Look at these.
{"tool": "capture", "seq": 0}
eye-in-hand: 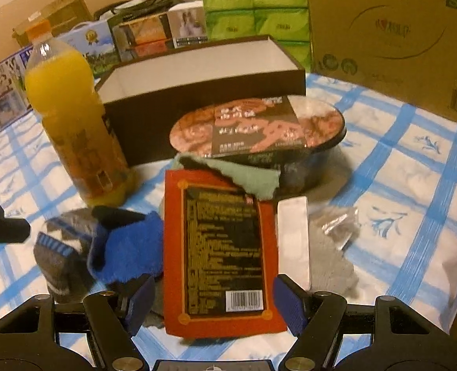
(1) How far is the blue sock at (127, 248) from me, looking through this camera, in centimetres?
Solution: 24.7 centimeters.
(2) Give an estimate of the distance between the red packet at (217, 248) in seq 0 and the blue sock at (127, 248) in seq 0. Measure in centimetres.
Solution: 8.1 centimeters.
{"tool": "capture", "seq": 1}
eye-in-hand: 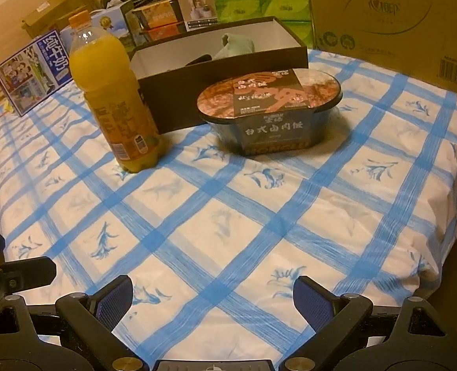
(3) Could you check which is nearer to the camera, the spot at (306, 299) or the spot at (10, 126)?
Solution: The spot at (306, 299).
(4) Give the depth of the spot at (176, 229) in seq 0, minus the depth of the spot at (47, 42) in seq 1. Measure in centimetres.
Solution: -57.8 centimeters.
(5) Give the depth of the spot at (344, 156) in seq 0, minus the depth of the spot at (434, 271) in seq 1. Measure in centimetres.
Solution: 12.5 centimeters.
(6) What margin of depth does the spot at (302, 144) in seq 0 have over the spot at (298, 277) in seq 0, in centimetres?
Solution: 4.4 centimeters.
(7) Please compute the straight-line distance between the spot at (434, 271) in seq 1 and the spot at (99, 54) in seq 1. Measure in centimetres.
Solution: 51.4 centimeters.
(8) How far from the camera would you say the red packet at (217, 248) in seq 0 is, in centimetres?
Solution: 26.2 centimeters.
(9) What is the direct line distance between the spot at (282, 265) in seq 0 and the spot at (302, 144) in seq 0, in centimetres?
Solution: 12.4 centimeters.
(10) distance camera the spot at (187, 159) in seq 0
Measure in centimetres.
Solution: 29.4 centimeters.
